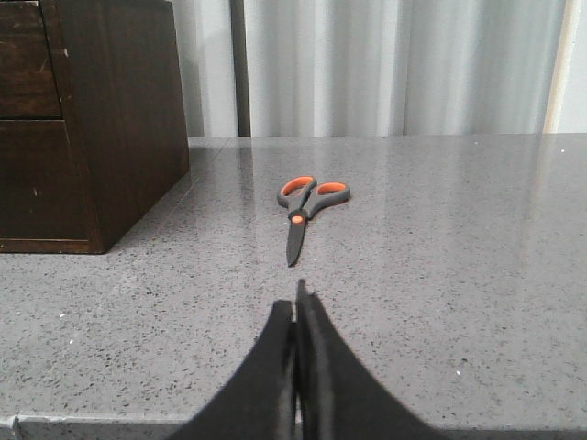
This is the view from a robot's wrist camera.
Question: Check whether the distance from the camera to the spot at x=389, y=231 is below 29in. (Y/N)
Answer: Y

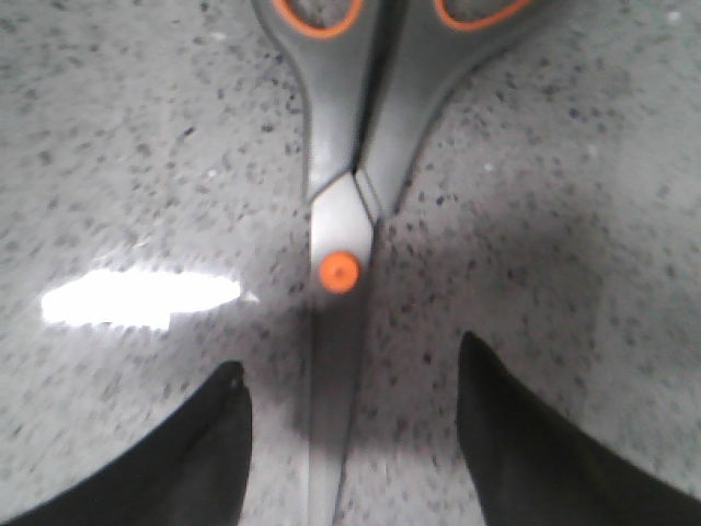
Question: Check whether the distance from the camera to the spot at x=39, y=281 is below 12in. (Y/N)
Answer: Y

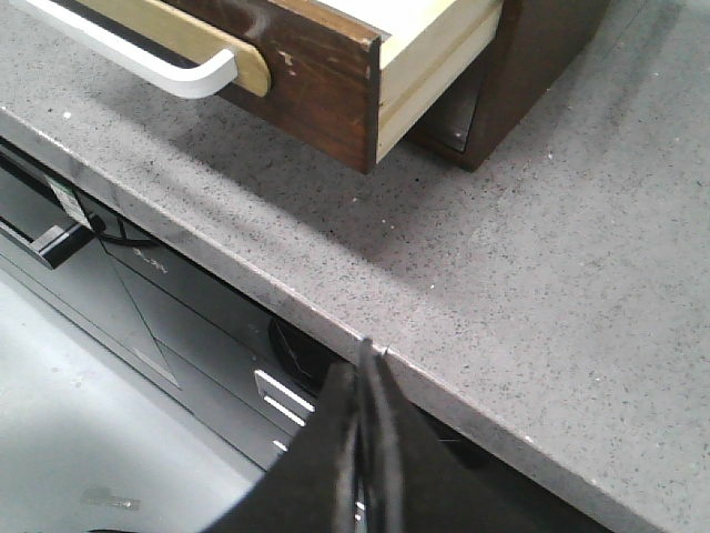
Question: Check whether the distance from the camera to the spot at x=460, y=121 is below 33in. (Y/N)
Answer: Y

